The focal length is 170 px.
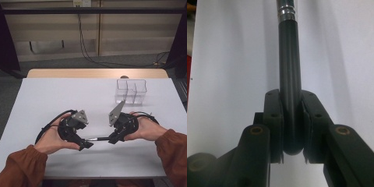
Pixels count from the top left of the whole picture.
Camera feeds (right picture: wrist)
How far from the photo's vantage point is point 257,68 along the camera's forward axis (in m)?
0.177

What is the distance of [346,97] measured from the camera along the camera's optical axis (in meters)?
0.162

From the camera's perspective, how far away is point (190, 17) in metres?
0.284

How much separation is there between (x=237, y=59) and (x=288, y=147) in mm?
125

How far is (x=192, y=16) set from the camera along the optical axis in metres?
0.284

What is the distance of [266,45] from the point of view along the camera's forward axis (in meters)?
0.180

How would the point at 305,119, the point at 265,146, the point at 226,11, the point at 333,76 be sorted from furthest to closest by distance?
the point at 226,11 > the point at 333,76 > the point at 305,119 > the point at 265,146

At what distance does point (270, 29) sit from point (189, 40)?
5.91 inches

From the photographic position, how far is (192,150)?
0.550 ft

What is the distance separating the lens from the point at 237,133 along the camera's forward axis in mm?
166

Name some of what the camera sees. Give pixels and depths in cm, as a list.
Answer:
- handle (290, 70): 9.2 cm

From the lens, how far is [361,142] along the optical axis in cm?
6.3

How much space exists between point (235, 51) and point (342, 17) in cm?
11.8

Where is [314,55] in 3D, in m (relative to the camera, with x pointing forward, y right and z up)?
(0.173, 0.034, 0.038)

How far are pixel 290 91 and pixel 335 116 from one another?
8.6cm

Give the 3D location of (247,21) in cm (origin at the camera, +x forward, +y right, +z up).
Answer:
(18.8, -3.7, 8.1)

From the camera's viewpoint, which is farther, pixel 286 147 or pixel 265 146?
pixel 286 147
